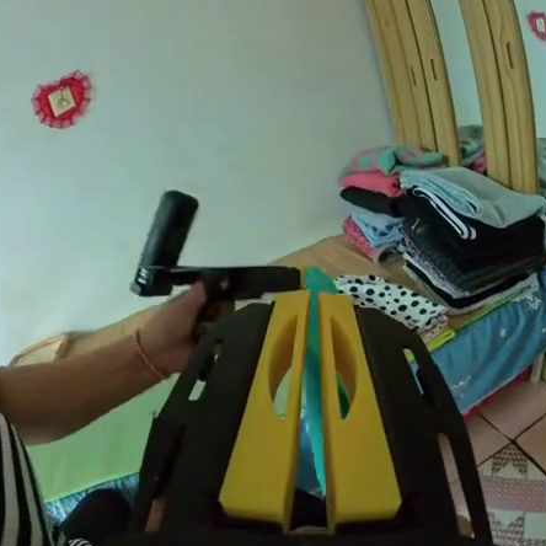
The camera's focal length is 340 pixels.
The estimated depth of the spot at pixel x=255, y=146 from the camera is 188 cm.
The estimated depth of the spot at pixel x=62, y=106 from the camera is 156 cm.
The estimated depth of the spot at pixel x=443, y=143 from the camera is 159 cm.
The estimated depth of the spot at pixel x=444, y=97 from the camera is 146 cm.
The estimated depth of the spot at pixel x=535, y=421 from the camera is 113 cm.
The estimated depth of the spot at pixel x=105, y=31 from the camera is 149 cm.
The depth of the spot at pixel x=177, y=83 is 168 cm.
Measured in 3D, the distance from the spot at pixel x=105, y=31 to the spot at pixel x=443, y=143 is 187 cm.
